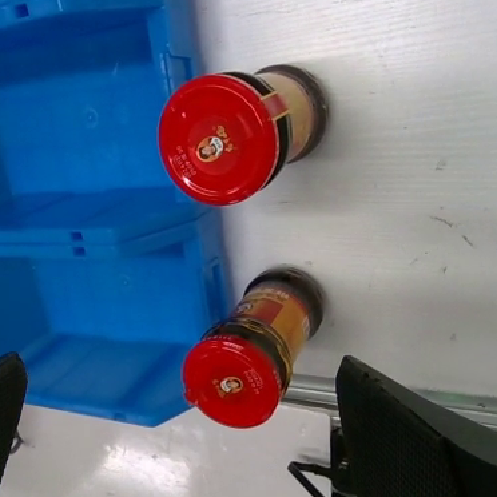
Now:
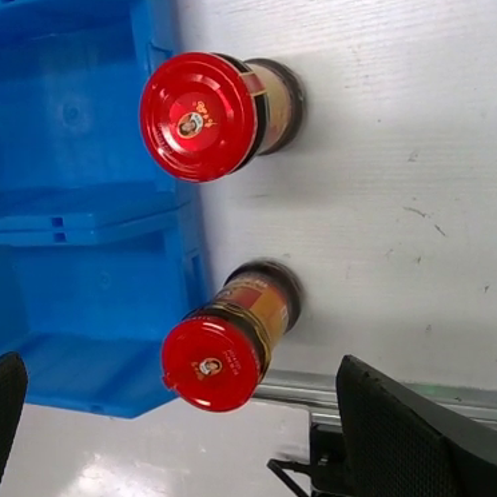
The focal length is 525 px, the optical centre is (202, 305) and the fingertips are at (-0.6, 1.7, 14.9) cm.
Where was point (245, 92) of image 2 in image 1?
[266, 117]
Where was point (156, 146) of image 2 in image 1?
[176, 169]
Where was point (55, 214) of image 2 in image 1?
[74, 228]
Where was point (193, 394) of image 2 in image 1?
[214, 411]
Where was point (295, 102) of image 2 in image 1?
[318, 110]
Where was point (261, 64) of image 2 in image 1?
[281, 72]
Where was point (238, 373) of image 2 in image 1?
[259, 392]
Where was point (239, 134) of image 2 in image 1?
[261, 159]
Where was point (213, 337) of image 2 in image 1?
[233, 357]
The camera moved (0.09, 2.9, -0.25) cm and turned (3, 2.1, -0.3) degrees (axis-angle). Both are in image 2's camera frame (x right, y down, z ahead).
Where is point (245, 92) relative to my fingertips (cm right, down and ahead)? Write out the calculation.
Same point in image 1: (266, 117)
Lens distortion: small
Without the rotation = (266, 117) rotated by (-3, -2.1, 0.3) degrees = (247, 148)
Disparity in y = 148 - 92 = 56 px
Pixels from centre = 148 - 305 = -157 px
Depth = (focal length × move down - pixels from centre × move ahead) / disparity = (525 × 2.9 - (-157) × (-0.25)) / 56 = (1522.5 - 39.25) / 56 = 1483.25 / 56 = 26.5 cm
Right of the camera = (x - centre x) × depth / focal length = (245 - 202) × 26.5 / 525 = 2.2 cm
Down from the camera = (y - centre y) × depth / focal length = (92 - 305) × 26.5 / 525 = -10.8 cm
Offset = (right, down, depth) - fingertips = (2.2, -10.8, 26.5) - (-0.6, 1.7, 14.9) = (2.8, -12.5, 11.6) cm
Is that point where the fingertips would close? no
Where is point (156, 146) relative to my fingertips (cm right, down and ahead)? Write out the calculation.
Same point in image 1: (176, 169)
Lens distortion: small
Without the rotation = (176, 169) rotated by (-3, -2.1, 0.3) degrees = (158, 197)
Disparity in y = 197 - 146 = 51 px
Pixels from centre = 197 - 305 = -108 px
Depth = (focal length × move down - pixels from centre × move ahead) / disparity = (525 × 2.9 - (-108) × (-0.25)) / 51 = (1522.5 - 27) / 51 = 1495.5 / 51 = 29.3 cm
Right of the camera = (x - centre x) × depth / focal length = (156 - 202) × 29.3 / 525 = -2.6 cm
Down from the camera = (y - centre y) × depth / focal length = (146 - 305) × 29.3 / 525 = -8.9 cm
Offset = (right, down, depth) - fingertips = (-2.6, -8.9, 29.3) - (-0.6, 1.7, 14.9) = (-2.0, -10.6, 14.4) cm
Is that point where the fingertips would close? no
